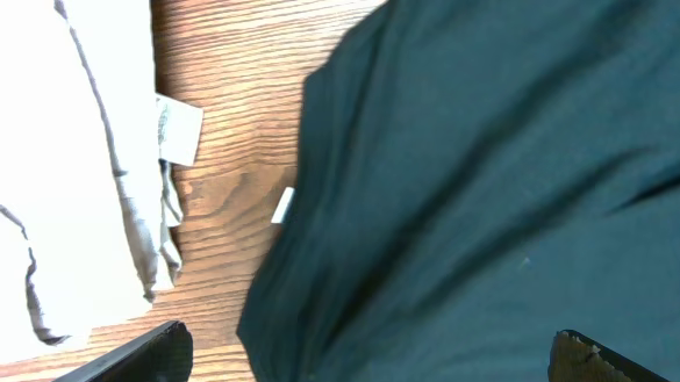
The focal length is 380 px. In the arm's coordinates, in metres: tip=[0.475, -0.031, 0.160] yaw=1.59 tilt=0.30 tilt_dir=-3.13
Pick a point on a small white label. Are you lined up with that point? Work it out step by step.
Small white label: pixel (179, 116)
Spot straight below the gripper: (371, 222)
Error right in the picture: about -0.120 m
Error up in the picture: about 0.068 m
Picture right, in the arm's axes = (cos(yaw), sin(yaw)) = (cos(1.59), sin(1.59)) = (-0.019, 1.000)
Picture up, in the arm's axes = (-sin(yaw), cos(yaw)) = (-1.000, -0.019)
Move = error right * picture right + error up * picture up = -0.120 * (-0.019, 1.000) + 0.068 * (-1.000, -0.019) = (-0.066, -0.121) m
New position = tip + move = (0.475, -0.031) + (-0.066, -0.121) = (0.409, -0.152) m
Length of the move = sqrt((-0.066)^2 + (-0.121)^2) = 0.138 m
Lined up (within 0.02 m)? 0.138 >= 0.02, so no
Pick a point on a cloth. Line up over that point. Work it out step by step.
Cloth: pixel (515, 210)
Spot straight below the gripper: (371, 222)
Error right in the picture: about 0.098 m
Error up in the picture: about 0.009 m
Picture right, in the arm's axes = (cos(yaw), sin(yaw)) = (cos(1.59), sin(1.59)) = (-0.019, 1.000)
Picture up, in the arm's axes = (-sin(yaw), cos(yaw)) = (-1.000, -0.019)
Move = error right * picture right + error up * picture up = 0.098 * (-0.019, 1.000) + 0.009 * (-1.000, -0.019) = (-0.011, 0.098) m
New position = tip + move = (0.475, -0.031) + (-0.011, 0.098) = (0.464, 0.067) m
Length of the move = sqrt((-0.011)^2 + 0.098^2) = 0.099 m
Lined up before the move (within 0.02 m)? 0.099 >= 0.02, so no
